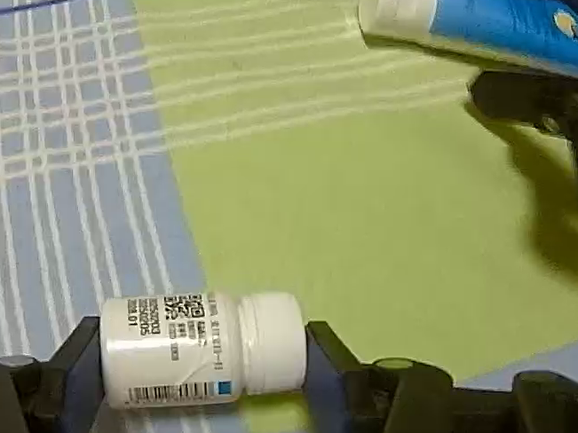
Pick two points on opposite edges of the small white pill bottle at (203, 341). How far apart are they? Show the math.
Actual size ~ 2.6 cm
Edges: (200, 293), (207, 404)
Size in the image = sqrt((207 - 200)**2 + (404 - 293)**2) = 111 px
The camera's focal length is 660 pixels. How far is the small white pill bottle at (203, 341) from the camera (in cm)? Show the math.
Depth = focal length * actual size / size in the image = 660 * 2.6 / 111 = 15.5 cm
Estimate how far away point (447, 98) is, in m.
0.23
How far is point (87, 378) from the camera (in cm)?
12.9
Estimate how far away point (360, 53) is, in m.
0.24
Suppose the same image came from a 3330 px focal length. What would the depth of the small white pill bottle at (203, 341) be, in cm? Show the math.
Depth = focal length * actual size / size in the image = 3330 * 2.6 / 111 = 78.0 cm
